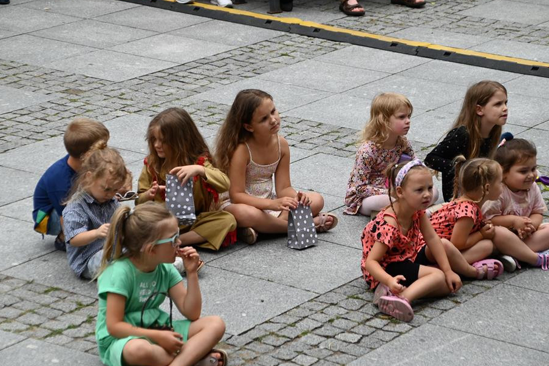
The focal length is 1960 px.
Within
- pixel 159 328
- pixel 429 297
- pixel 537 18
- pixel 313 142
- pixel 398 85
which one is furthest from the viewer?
pixel 537 18

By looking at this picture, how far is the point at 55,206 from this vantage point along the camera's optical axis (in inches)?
469

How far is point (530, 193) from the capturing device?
1243 centimetres

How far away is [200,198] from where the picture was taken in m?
12.5

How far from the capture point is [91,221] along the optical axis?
11348mm

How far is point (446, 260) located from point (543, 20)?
13731 millimetres

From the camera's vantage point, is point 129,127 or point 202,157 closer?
point 202,157

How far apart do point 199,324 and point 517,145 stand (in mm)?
3331

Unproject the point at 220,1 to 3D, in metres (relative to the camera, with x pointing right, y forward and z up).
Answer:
(-0.69, 25.12, 2.32)

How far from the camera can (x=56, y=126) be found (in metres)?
16.8

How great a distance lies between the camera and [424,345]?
10101 mm

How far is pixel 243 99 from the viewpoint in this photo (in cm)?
1249

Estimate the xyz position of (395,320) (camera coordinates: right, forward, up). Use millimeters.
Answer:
(660, 10687, -747)

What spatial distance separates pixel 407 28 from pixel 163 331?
48.8 ft

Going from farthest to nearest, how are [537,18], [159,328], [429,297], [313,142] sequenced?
[537,18], [313,142], [429,297], [159,328]

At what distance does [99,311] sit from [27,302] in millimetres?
1638

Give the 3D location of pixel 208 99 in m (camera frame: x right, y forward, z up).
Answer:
(-0.62, 18.28, 0.78)

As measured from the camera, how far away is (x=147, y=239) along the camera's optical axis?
359 inches

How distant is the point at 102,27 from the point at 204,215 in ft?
36.7

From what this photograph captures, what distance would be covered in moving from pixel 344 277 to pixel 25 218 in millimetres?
2605

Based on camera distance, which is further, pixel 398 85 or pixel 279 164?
pixel 398 85

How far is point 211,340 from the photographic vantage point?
9.40 m

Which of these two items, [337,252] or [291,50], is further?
[291,50]
